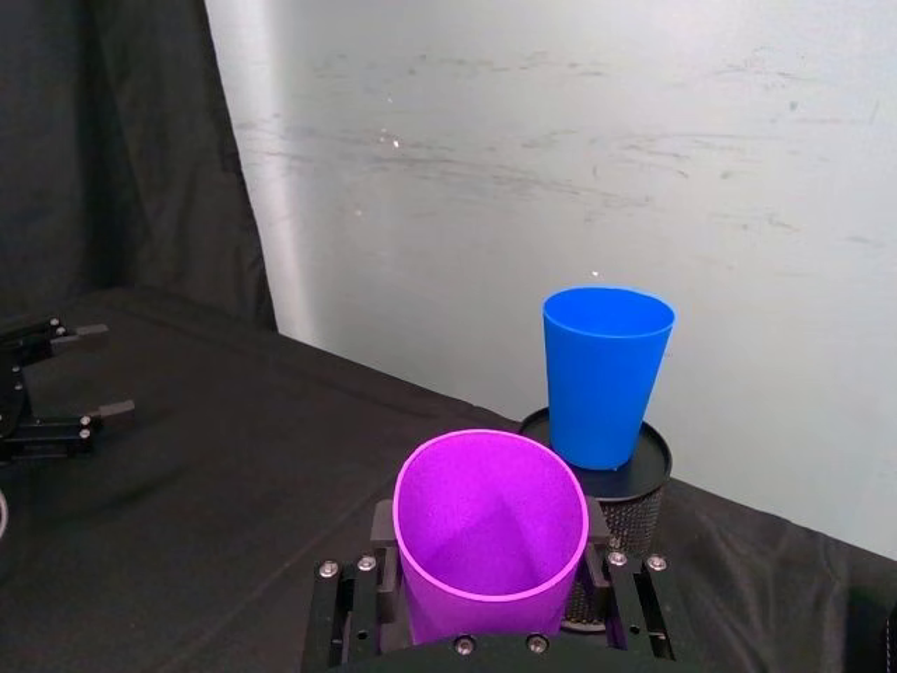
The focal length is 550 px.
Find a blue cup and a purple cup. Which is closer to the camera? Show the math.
Blue cup: pixel (614, 363), depth ≈ 25.3 cm
Purple cup: pixel (491, 515), depth ≈ 17.1 cm
Compare the depths: 17.1 < 25.3
Closer to the camera: purple cup
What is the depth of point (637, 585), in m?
0.139
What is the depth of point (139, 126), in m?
0.807
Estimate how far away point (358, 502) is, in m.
0.406
